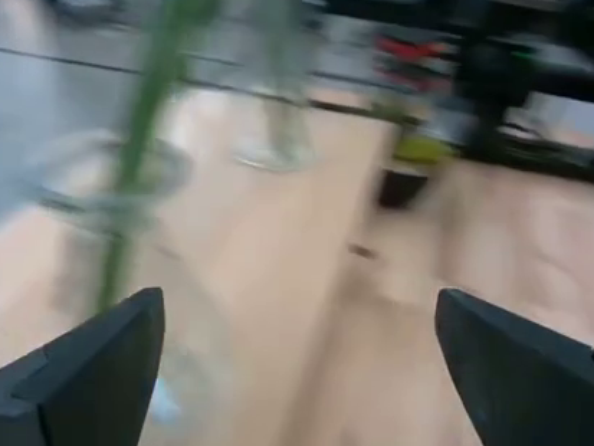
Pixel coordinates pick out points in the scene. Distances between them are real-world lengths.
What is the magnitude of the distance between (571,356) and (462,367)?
0.026m

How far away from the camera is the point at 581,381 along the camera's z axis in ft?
0.224

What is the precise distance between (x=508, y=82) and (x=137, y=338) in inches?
20.35

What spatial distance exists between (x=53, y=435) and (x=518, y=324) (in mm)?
79

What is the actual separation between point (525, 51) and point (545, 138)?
0.618 feet

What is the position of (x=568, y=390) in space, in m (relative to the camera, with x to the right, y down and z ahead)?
(0.039, 0.024, 0.070)

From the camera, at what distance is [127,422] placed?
0.082 metres

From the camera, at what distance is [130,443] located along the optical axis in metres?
0.083

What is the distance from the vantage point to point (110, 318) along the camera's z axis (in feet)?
0.274

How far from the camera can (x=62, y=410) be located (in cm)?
5.9

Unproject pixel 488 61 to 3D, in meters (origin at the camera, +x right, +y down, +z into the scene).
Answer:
(0.199, -0.169, 0.504)

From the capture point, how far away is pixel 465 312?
96 mm

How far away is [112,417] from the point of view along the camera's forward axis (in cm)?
7.5

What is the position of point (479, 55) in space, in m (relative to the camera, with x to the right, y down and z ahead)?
(0.191, -0.176, 0.505)

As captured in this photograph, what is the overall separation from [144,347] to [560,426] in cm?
7.1

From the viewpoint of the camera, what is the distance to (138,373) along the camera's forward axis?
8.6 centimetres

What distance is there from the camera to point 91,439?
6.8cm
